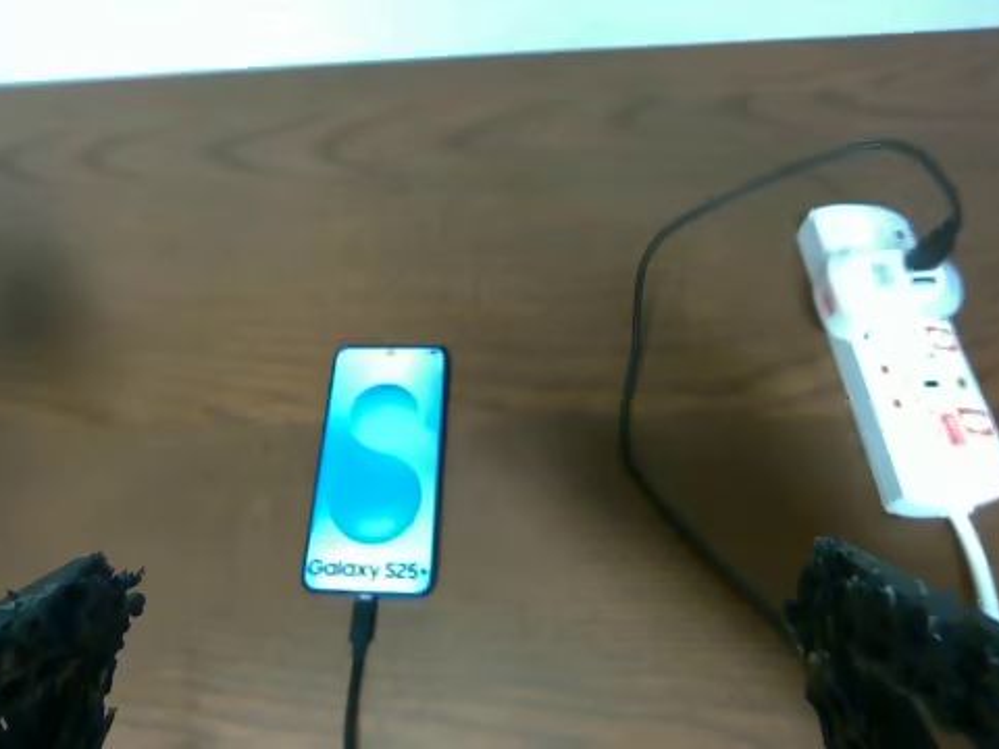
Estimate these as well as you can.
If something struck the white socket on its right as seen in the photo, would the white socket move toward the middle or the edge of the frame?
the middle
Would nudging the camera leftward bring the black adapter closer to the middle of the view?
no
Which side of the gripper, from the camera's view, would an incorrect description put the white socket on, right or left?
left
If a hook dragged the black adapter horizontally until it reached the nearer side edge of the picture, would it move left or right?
right
